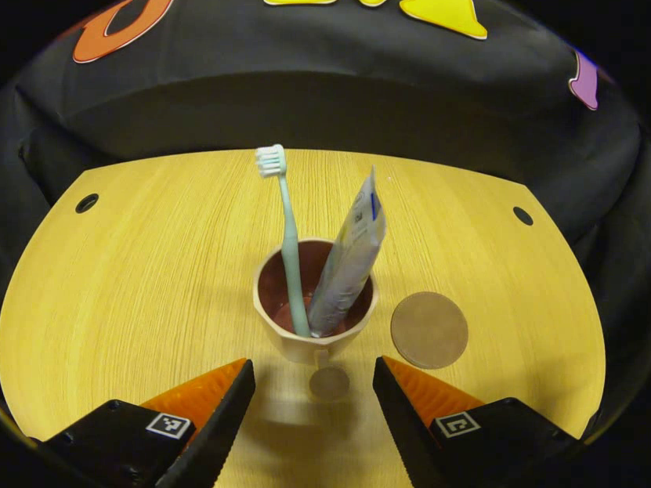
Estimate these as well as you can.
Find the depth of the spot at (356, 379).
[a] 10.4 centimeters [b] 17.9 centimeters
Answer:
[b] 17.9 centimeters
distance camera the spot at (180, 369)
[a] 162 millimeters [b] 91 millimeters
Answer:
[a] 162 millimeters
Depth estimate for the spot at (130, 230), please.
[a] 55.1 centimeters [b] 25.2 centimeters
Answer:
[b] 25.2 centimeters
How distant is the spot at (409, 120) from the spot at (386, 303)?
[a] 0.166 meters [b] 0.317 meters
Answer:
[b] 0.317 meters
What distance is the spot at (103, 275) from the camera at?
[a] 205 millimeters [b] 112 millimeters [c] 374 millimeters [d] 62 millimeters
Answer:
[a] 205 millimeters
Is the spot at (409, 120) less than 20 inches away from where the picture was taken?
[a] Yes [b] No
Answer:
[a] Yes
